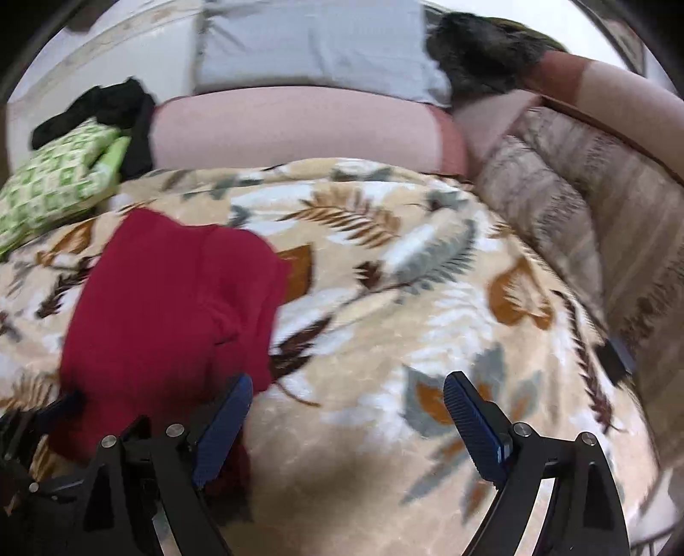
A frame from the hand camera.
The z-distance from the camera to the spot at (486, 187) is 49.9 cm.
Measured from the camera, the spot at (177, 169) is 40.8 cm away.
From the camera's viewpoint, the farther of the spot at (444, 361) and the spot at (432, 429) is the spot at (444, 361).
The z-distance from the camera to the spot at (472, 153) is 54.4 cm.
